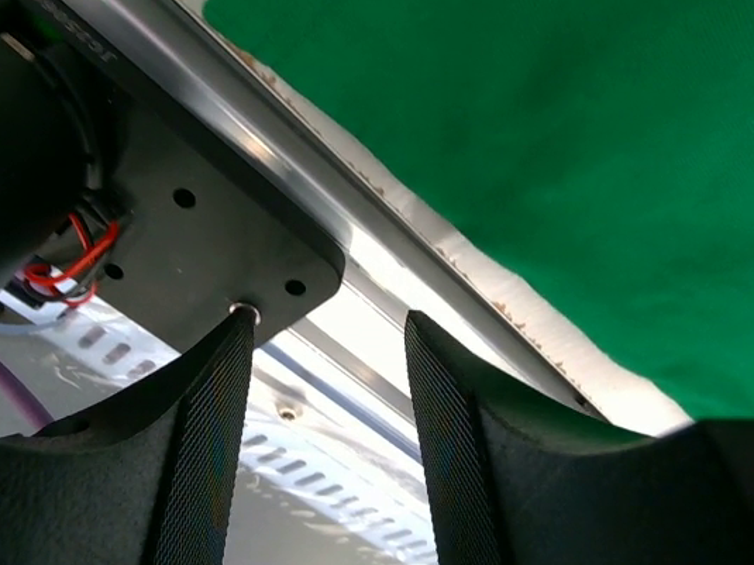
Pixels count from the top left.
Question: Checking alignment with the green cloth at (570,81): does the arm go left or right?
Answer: right

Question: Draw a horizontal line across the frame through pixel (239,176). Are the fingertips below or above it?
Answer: below

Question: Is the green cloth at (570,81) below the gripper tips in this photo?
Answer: no

